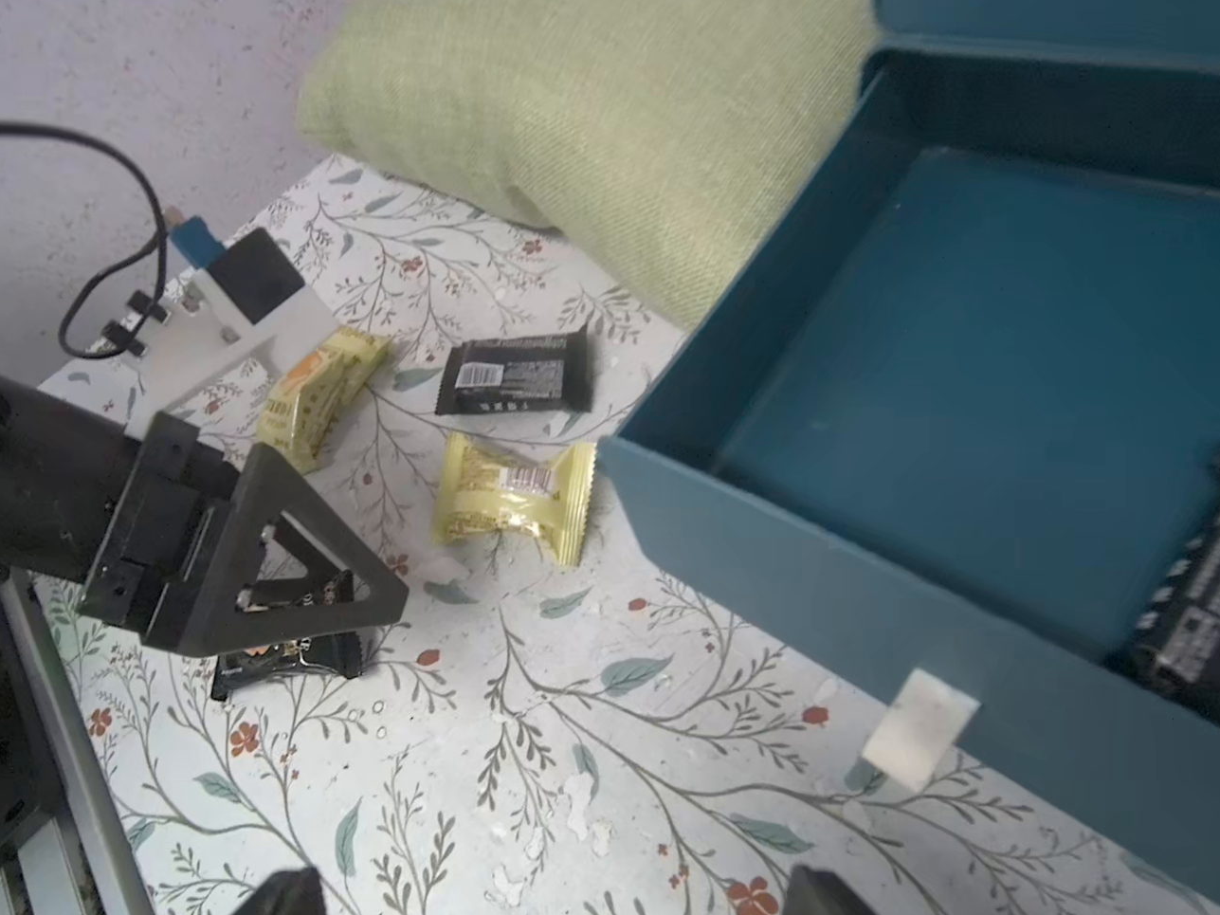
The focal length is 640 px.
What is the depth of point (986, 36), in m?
0.164
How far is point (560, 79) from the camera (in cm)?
29.6
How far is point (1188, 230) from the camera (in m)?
0.201
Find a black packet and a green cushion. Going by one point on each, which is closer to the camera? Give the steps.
Black packet: pixel (531, 373), depth ≈ 35.3 cm
Green cushion: pixel (638, 119), depth ≈ 27.9 cm
Depths: 27.9 < 35.3
Closer to the camera: green cushion
